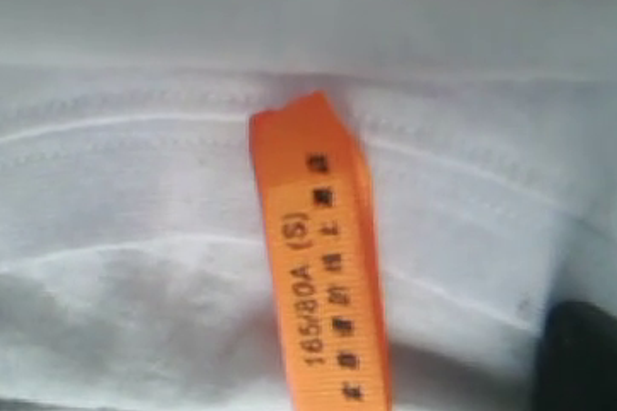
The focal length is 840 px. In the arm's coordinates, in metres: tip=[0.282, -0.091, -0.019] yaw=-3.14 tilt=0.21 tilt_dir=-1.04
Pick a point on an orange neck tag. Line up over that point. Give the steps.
Orange neck tag: pixel (324, 268)
Where the gripper would land: (253, 355)
Offset right in the image ≈ 0.009 m
Offset up in the image ≈ 0.017 m
Image right, in the arm's axes = (cos(yaw), sin(yaw)) = (cos(-3.14), sin(-3.14)) = (-1.000, -0.002)
Image up, in the arm's axes = (-sin(yaw), cos(yaw)) = (0.002, -1.000)
Move = offset right × image right + offset up × image up = 0.009 × (-1.000, -0.002) + 0.017 × (0.002, -1.000) = (-0.009, -0.017) m
New position = tip + move = (0.282, -0.091) + (-0.009, -0.017) = (0.273, -0.108) m
Length of the move = √((-0.009)² + (-0.017)²) = 0.019 m
Lined up to begin with (within 0.02 m)? 0.019 < 0.02, so yes
